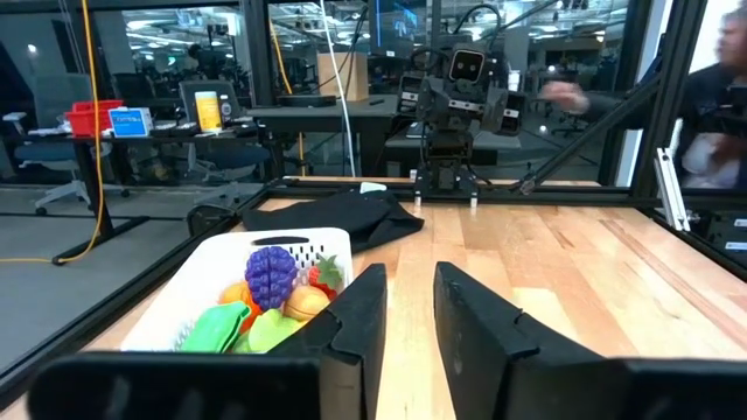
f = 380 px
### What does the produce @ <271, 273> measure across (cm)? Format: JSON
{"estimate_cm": 4.7}

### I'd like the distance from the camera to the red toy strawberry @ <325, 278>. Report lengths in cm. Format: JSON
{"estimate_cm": 39.0}

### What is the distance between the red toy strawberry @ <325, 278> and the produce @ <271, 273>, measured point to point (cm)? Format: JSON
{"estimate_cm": 5.5}

